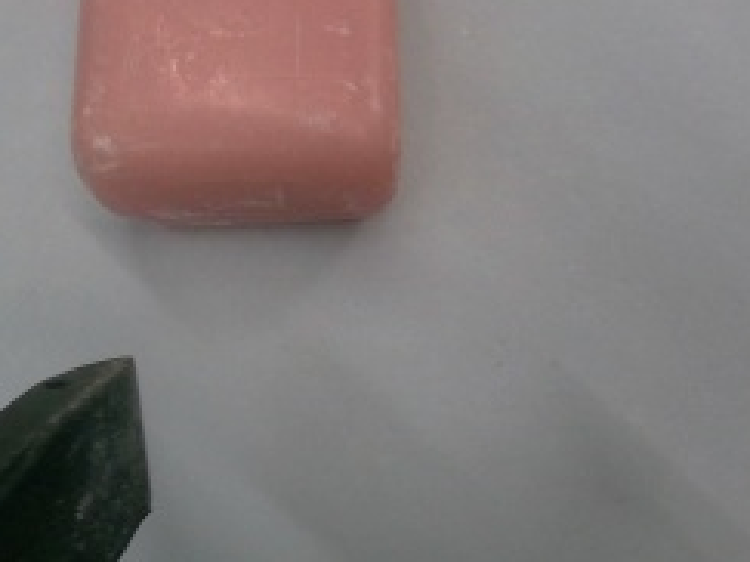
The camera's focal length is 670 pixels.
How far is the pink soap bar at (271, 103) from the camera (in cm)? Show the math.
True size ≈ 4.9 cm
Opposite edges: (75, 103), (399, 103)
Apparent size = 399 − 75 = 324 px
Depth = focal length × true size ÷ apparent size = 670 × 4.9 ÷ 324 = 10.1 cm
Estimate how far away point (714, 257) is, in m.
0.129
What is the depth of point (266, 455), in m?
0.119
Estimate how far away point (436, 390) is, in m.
0.122
